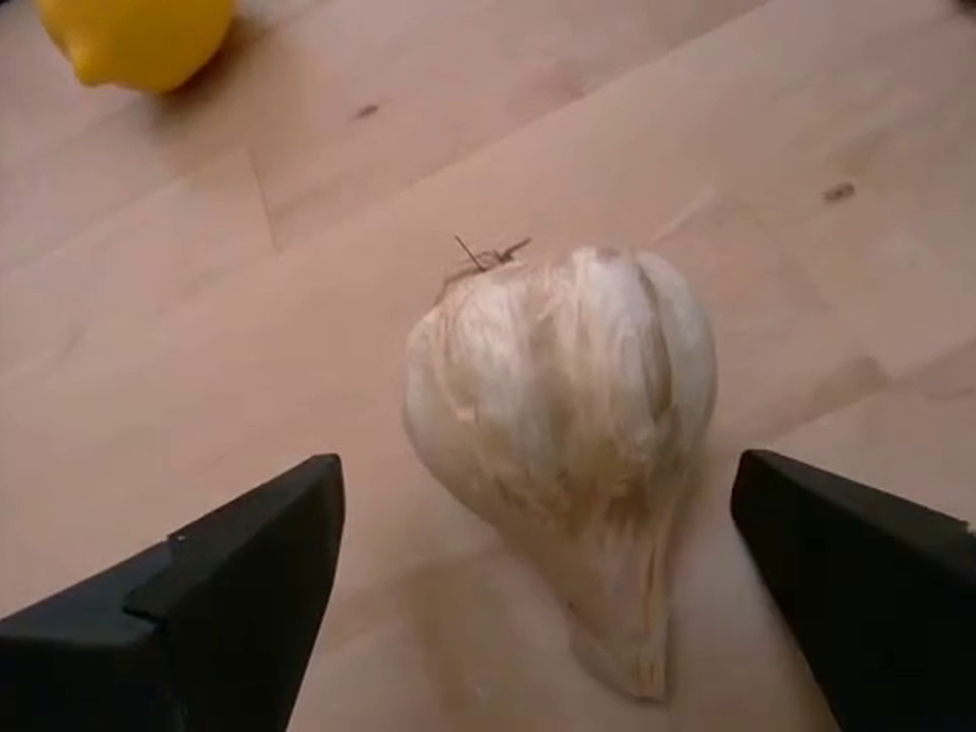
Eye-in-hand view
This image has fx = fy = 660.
How far are you from the white garlic bulb at (560, 395)? Measure from the fingertips. [cm] Round it. Answer: 3
